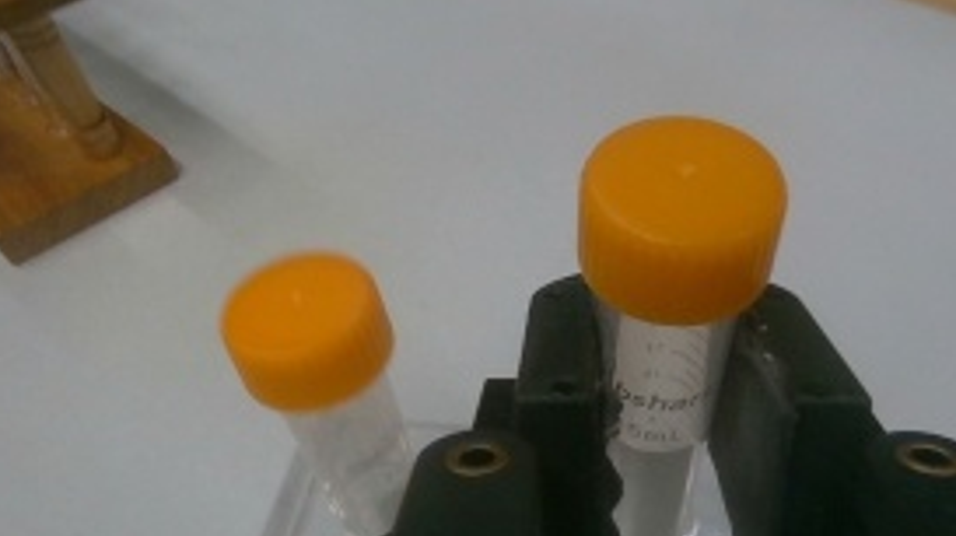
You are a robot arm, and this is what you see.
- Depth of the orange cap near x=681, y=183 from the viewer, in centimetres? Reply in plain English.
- The orange cap near x=681, y=183 lies at roughly 6.3 cm from the camera.
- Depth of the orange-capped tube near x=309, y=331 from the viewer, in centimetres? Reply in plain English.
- The orange-capped tube near x=309, y=331 lies at roughly 9.7 cm from the camera.
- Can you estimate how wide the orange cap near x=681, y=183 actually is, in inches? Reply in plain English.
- A grasp on the orange cap near x=681, y=183 requires a jaw opening of about 0.6 in.
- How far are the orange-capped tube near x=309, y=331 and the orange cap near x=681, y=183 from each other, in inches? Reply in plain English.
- The orange cap near x=681, y=183 lies at a distance from the orange-capped tube near x=309, y=331 of about 2.2 in.
